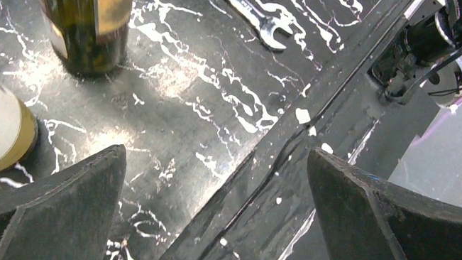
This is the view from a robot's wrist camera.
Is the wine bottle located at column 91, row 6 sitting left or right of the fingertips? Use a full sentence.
Relative to the gripper, the wine bottle located at column 91, row 6 is on the left.
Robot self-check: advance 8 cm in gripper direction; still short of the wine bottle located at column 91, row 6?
yes
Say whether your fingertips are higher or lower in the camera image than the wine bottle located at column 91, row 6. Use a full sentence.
The fingertips are lower in the camera image.
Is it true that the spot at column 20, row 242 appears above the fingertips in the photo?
No.
